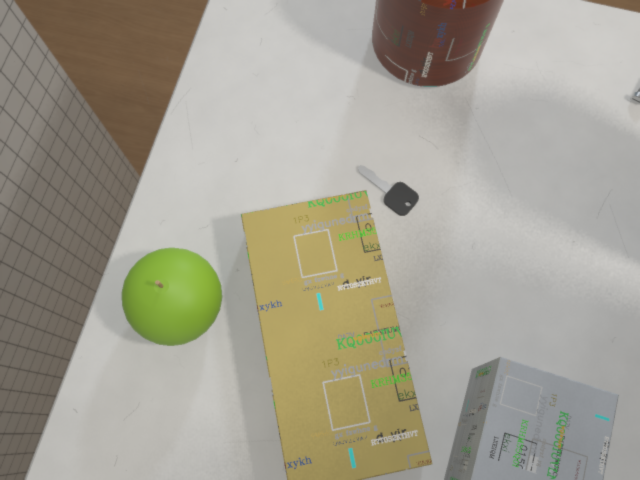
### How far is the box located at 333,341 from where the picture was taken? Roughly is fine.
approx. 386 millimeters

### More than 710 millimeters between the camera and the key located at 393,193?
no

### Say whether the spot at 553,473 is located less than 150 millimeters from the camera that shot this.
no

